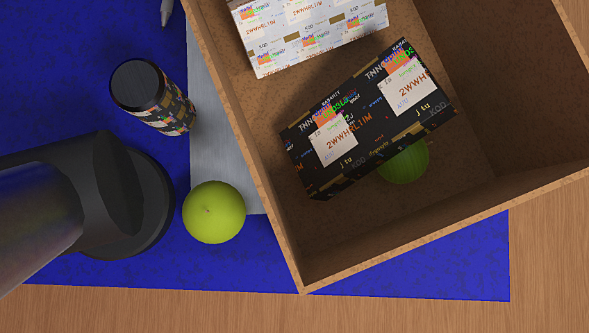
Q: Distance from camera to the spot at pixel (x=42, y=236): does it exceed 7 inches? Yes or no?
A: Yes
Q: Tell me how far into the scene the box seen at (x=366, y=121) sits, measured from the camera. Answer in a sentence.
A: Relative to the camera, the box seen at (x=366, y=121) sits at a depth of 17.8 inches.
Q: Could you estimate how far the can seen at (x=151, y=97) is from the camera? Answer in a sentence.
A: Seen from the camera, the can seen at (x=151, y=97) lies at a depth of 16.2 inches.
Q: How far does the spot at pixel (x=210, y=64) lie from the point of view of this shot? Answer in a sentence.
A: The camera is separated from the spot at pixel (x=210, y=64) by 12.9 inches.
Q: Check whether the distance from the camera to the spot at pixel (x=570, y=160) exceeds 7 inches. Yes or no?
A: Yes
